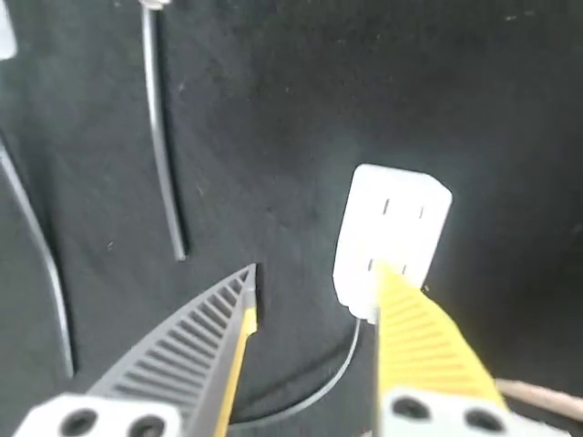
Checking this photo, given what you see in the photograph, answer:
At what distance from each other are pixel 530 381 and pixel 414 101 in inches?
5.28

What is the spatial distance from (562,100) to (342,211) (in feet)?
0.264

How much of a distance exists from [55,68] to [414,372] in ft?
0.469

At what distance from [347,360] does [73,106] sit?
0.148m

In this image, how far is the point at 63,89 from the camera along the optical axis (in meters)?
0.143

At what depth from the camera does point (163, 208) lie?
158 mm

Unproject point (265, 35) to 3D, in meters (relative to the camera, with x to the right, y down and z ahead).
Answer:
(-0.005, -0.057, 0.133)

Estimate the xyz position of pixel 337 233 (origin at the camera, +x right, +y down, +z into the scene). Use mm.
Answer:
(22, 8, 159)

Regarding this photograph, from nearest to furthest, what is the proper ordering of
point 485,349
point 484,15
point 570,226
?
point 484,15
point 570,226
point 485,349

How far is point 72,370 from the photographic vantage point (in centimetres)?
19.1

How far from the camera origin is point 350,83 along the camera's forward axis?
0.452 ft

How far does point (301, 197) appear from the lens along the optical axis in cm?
15.4

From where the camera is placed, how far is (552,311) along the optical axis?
167 mm

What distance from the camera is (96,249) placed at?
167 millimetres

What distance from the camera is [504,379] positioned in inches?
7.12

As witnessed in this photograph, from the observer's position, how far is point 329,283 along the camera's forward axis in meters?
0.167

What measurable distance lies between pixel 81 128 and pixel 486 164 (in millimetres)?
144

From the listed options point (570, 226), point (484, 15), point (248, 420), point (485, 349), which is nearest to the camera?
point (484, 15)

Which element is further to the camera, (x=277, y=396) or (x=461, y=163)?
(x=277, y=396)

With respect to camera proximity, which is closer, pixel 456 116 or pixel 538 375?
pixel 456 116

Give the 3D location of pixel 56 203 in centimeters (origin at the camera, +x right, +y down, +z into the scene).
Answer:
(-8.6, -0.4, 16.0)

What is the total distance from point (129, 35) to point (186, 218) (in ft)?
0.215
